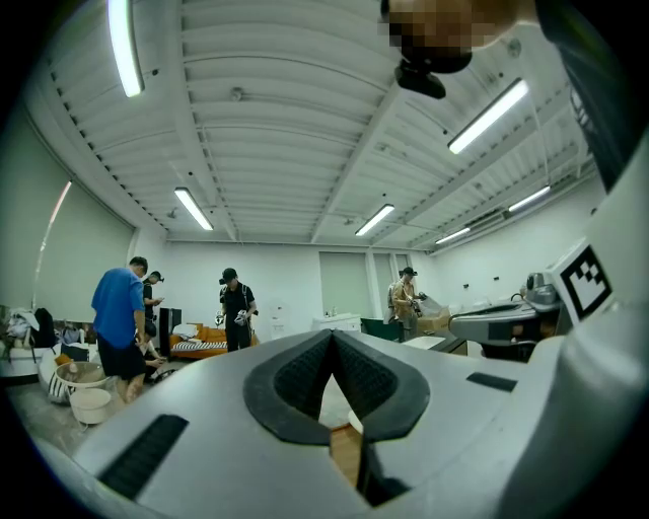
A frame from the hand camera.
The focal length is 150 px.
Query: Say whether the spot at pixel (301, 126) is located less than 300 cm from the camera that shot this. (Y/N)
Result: Y
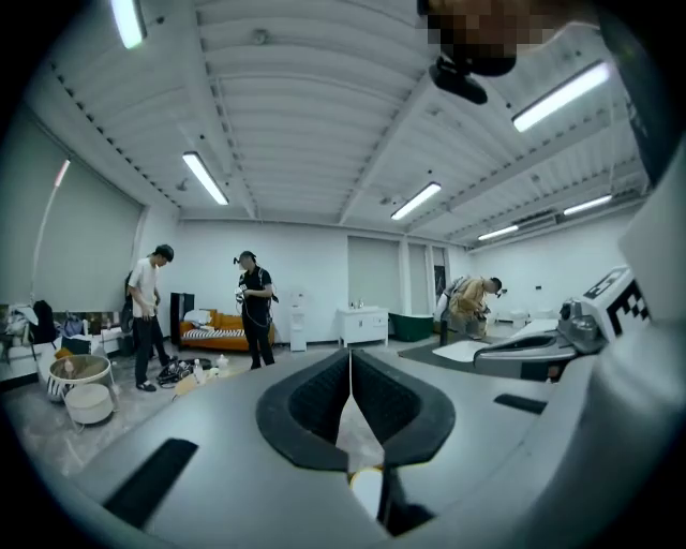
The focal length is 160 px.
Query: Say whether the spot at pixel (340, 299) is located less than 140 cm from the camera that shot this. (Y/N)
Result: N
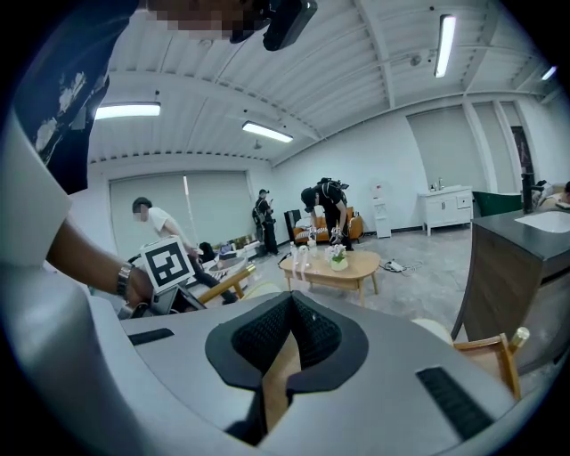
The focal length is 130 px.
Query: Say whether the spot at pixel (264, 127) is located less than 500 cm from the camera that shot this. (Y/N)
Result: Y
